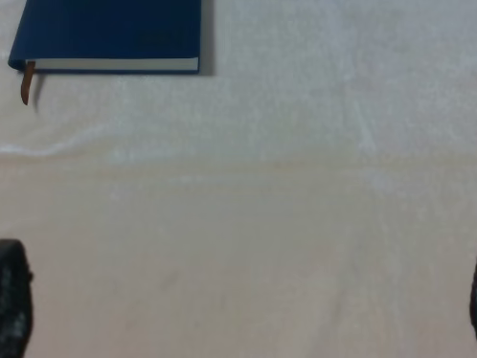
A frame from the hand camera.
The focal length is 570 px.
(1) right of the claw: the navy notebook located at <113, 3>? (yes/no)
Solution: no
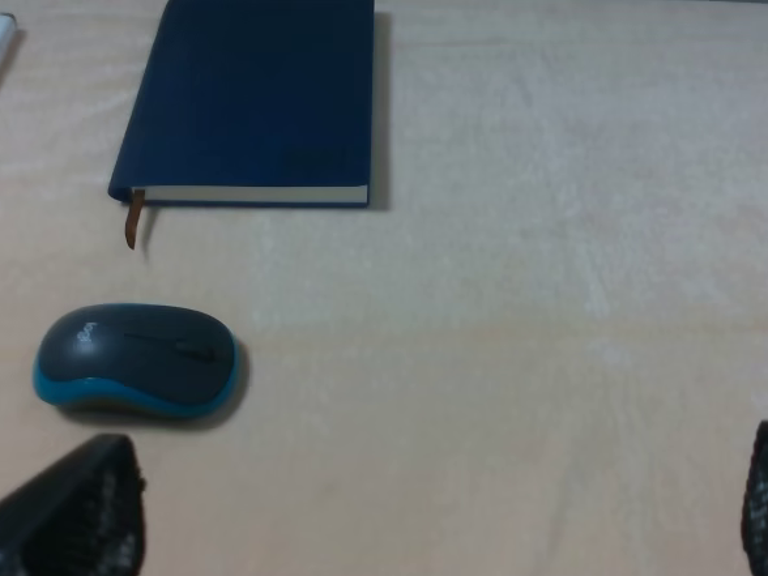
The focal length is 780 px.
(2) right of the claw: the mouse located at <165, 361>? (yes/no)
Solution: no
